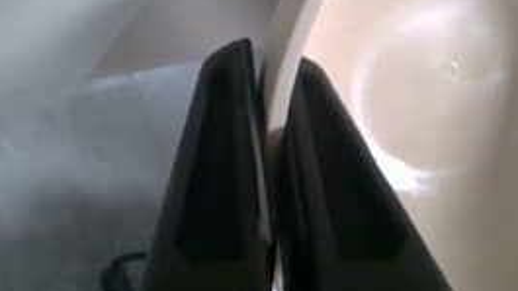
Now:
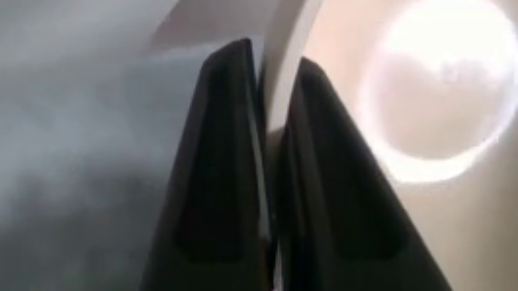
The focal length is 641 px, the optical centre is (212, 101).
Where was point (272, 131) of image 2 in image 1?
on the gripper
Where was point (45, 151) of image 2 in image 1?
out of view
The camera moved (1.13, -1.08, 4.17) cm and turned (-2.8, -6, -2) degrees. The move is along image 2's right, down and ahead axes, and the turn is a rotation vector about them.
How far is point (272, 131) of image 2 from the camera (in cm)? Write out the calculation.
Match in image 1: it moves with the camera, so can't triangulate
Estimated depth ≈ 10.2 cm
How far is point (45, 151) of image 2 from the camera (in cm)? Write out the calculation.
Match in image 1: out of view, so can't triangulate
Estimated depth ≈ 69.5 cm
